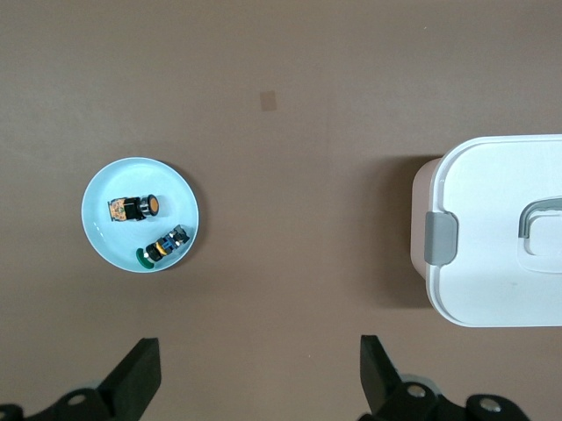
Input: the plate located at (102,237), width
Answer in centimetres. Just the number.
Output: 18.8
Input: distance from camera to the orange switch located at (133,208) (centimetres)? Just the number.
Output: 52.0
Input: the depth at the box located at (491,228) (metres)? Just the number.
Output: 0.415
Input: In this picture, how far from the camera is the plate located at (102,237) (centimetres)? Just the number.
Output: 55.9
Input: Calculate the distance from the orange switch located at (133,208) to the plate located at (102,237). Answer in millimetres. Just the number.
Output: 93
